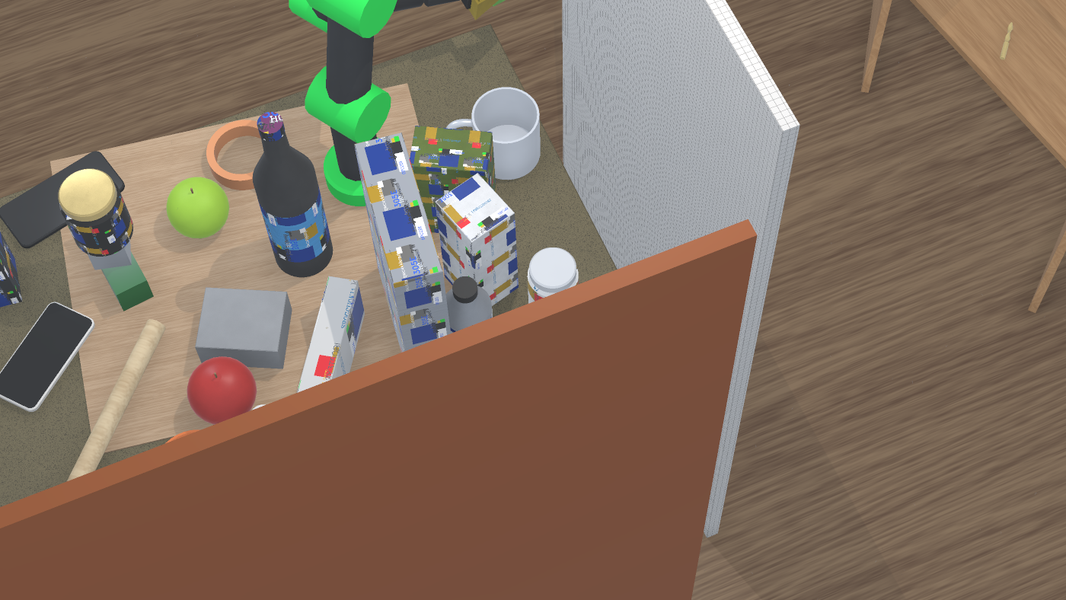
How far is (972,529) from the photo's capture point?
9.669 ft

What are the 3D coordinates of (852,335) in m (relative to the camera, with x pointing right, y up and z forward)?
(0.552, -0.061, 3.119)

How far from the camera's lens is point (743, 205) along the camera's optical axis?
2.11 m

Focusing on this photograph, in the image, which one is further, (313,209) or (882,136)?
(882,136)

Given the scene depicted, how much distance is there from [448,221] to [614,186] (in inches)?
22.04

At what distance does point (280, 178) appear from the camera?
2148mm

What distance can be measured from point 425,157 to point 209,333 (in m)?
0.35

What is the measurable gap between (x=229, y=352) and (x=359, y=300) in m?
0.17

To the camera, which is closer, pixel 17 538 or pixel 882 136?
pixel 17 538

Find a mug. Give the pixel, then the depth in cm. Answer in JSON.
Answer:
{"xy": [508, 129], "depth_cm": 243.4}

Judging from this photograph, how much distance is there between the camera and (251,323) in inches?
88.45

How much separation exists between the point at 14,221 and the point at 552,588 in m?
0.86

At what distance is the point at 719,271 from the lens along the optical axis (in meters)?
1.79

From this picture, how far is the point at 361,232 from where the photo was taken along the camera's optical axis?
2.36m

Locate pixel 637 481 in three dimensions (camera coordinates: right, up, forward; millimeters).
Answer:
(127, -221, 2197)

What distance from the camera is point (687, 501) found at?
7.659ft

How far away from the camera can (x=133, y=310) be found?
231.5 centimetres

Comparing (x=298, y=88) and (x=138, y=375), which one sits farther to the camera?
(x=298, y=88)
